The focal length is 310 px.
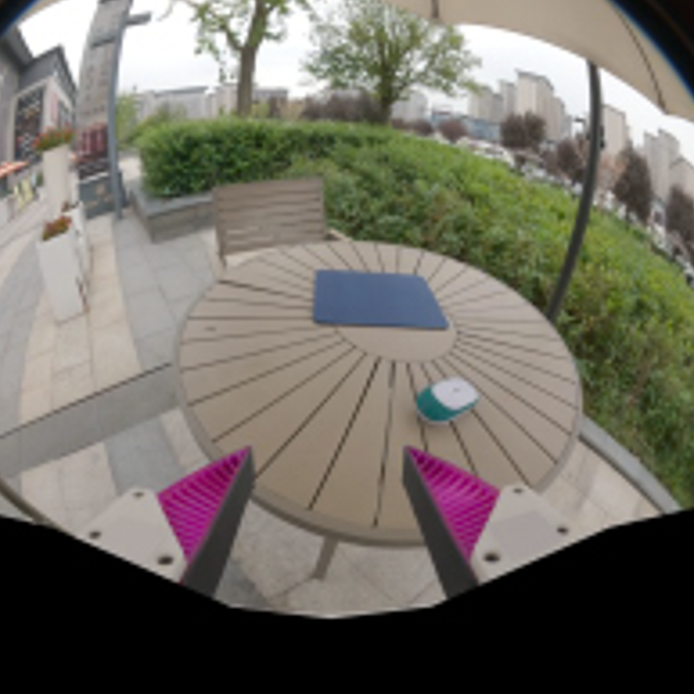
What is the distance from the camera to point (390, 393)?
1.438 ft

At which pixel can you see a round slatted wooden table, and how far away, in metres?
(307, 382), 0.439 metres

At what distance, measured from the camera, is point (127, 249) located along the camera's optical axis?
2.47 m

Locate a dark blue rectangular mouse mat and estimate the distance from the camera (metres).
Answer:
(379, 300), 0.625 metres

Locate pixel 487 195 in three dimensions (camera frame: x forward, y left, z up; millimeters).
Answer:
(2034, -1089, 1136)

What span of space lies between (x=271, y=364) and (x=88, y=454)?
3.938ft

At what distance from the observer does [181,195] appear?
2.79m

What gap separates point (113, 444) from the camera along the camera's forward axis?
3.363 ft

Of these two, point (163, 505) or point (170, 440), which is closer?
point (163, 505)

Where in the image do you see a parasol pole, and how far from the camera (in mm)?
(580, 210), 740 mm

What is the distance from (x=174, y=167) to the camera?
2.52m

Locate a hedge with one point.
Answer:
(433, 185)

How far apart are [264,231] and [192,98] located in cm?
470.3

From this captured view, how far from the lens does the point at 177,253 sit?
7.962 feet

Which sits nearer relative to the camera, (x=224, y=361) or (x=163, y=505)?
(x=163, y=505)

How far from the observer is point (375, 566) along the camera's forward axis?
0.88 metres

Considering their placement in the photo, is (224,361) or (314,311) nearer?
(224,361)

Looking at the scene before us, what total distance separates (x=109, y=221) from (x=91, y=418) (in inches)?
146.51

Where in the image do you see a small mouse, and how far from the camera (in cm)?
(451, 397), 40.1 cm

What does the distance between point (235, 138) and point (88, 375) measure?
286.4 cm

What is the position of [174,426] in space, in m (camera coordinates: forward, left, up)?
(1.174, 0.733, -0.347)

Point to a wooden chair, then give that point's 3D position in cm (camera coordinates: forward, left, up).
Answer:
(271, 213), at (116.2, 30.0, 53.4)

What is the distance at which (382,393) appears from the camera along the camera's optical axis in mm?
435
